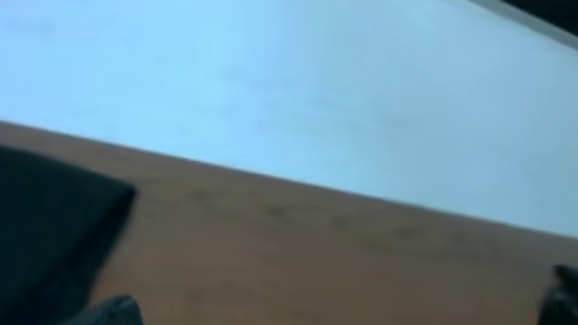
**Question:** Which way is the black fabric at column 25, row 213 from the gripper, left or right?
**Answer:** left

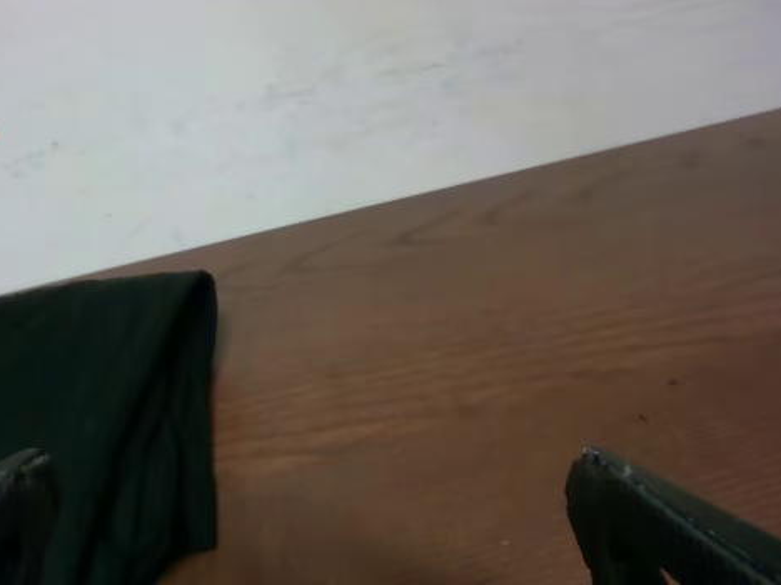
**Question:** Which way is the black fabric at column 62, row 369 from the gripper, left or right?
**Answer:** left

